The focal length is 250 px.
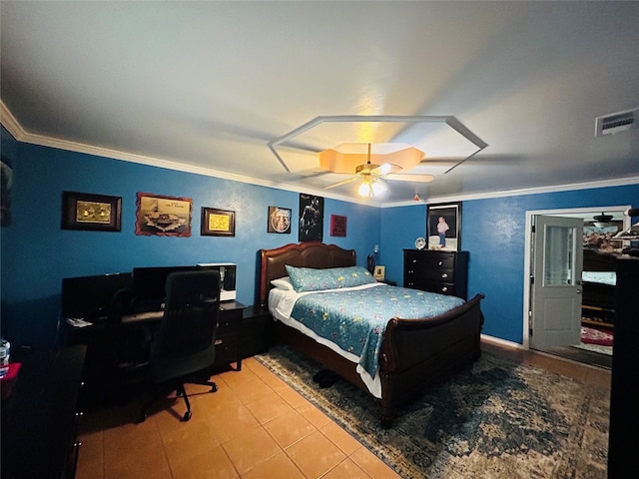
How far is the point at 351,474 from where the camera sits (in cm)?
161

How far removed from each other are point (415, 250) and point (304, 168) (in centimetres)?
272

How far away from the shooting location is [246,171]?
3301 millimetres

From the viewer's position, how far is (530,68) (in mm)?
1222

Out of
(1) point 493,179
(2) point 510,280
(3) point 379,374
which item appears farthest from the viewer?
(2) point 510,280

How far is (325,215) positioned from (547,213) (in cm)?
335

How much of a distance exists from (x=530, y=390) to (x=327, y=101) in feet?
11.1

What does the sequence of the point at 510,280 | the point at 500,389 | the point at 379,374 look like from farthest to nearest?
the point at 510,280 > the point at 500,389 > the point at 379,374

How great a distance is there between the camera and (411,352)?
216 centimetres

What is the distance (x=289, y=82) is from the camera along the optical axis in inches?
54.9

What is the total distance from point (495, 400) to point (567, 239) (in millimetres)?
2897

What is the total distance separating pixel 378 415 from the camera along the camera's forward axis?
210cm

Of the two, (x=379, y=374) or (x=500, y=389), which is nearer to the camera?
(x=379, y=374)

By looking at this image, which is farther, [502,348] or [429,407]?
[502,348]

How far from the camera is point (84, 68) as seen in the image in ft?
4.37

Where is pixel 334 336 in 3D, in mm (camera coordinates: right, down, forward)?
(155, 977, 2506)

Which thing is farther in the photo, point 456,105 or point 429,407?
point 429,407

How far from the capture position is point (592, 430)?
6.59 feet

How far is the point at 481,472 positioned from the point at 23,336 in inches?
151

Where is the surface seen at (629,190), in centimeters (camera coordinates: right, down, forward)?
(374, -60, 301)

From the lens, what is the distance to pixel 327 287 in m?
3.70

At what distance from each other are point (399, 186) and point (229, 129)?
8.81 ft

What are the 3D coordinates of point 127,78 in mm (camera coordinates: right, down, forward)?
(-1082, -908, 1405)
